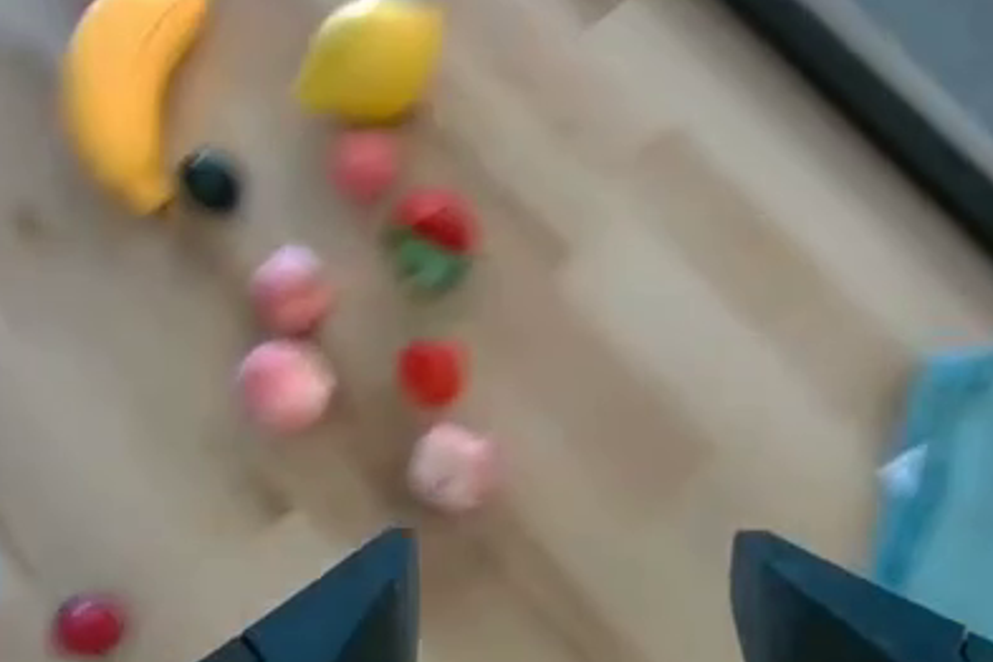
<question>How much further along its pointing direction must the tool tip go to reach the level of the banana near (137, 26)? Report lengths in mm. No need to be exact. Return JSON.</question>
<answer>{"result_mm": 246}</answer>
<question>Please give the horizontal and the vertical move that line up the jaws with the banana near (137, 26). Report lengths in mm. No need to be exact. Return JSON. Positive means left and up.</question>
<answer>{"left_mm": 155, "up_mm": 87}</answer>
